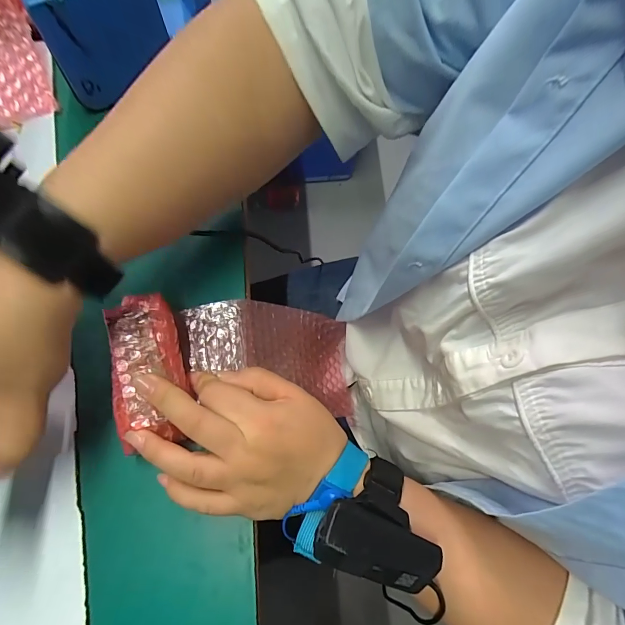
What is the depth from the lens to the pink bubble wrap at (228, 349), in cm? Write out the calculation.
Opposite edges: (110, 377), (343, 357)
Real size across the line of sight ≈ 18.8 cm
Apparent size = √((343 − 110)² + (377 − 357)²) = 234 px
Focal length ≈ 380 px
Distance from the camera = focal length × real size ÷ apparent size = 380 × 18.8 ÷ 234 = 30.5 cm
